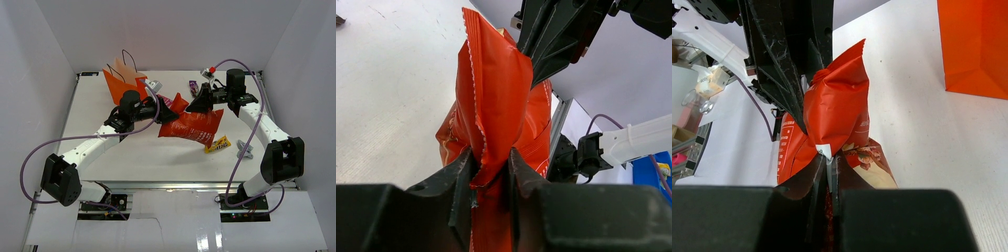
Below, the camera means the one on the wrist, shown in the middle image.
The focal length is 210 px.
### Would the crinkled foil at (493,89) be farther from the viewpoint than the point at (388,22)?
no

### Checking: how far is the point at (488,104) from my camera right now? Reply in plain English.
The point at (488,104) is at a depth of 11 centimeters.

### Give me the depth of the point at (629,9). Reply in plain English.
The point at (629,9) has a depth from the camera of 21 centimeters.

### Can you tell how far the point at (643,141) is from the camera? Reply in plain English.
From where the picture was taken, the point at (643,141) is about 38 centimeters away.

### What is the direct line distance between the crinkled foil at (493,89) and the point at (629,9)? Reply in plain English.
distance from the crinkled foil at (493,89) to the point at (629,9) is roughly 19 centimeters

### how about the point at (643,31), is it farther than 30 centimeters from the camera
yes

